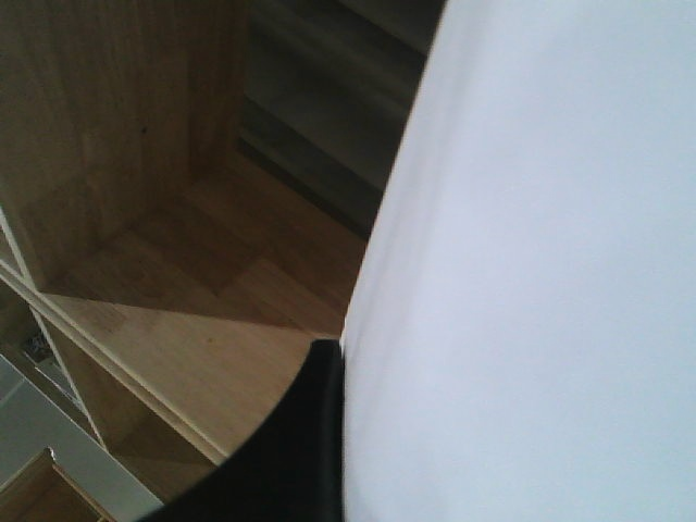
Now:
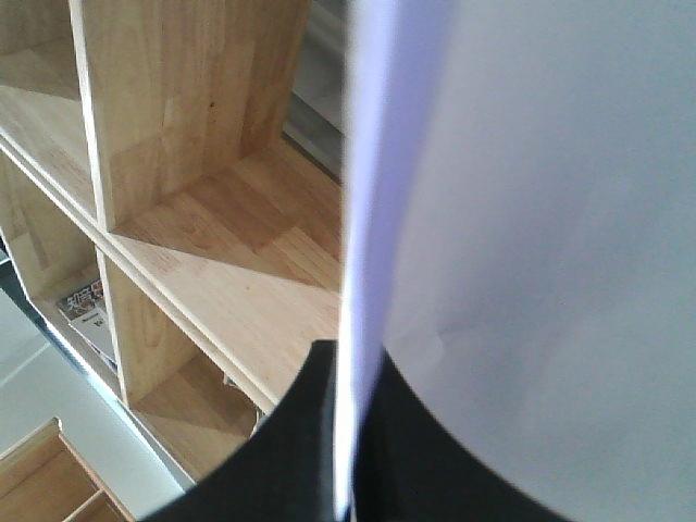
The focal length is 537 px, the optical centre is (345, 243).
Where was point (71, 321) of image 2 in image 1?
[37, 364]
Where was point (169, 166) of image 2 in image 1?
[102, 207]
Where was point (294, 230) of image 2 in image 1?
[260, 261]
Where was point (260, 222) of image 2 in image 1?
[220, 257]
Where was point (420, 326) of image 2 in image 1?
hidden
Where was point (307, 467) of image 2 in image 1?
on the gripper
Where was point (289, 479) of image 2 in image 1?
on the gripper
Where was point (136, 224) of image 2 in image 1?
[72, 278]
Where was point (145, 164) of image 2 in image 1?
[70, 210]
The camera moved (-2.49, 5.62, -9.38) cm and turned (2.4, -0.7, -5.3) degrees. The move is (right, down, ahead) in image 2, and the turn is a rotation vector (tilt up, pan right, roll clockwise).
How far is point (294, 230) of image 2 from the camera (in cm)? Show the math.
Same point in image 1: (260, 261)
Lens distortion: small
Without the rotation = (260, 261) rotated by (-2.4, 0.7, 5.3) degrees = (264, 276)
Shift in y = 276 - 230 = 46 px
Pixels from centre = 276 - 243 = 33 px
Depth = (focal length · move down - pixels from centre · move ahead) / shift = (537 · 5.62 - 33 · (-9.38)) / 46 = (3017.94 - (-309.54)) / 46 = 3327.48 / 46 = 72.3 cm
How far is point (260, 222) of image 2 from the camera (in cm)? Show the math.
Same point in image 1: (220, 257)
Lens distortion: small
Without the rotation = (220, 257) rotated by (-2.4, 0.7, 5.3) degrees = (225, 268)
Shift in y = 268 - 222 = 46 px
Pixels from centre = 268 - 243 = 25 px
Depth = (focal length · move down - pixels from centre · move ahead) / shift = (537 · 5.62 - 25 · (-9.38)) / 46 = (3017.94 - (-234.5)) / 46 = 3252.44 / 46 = 70.7 cm
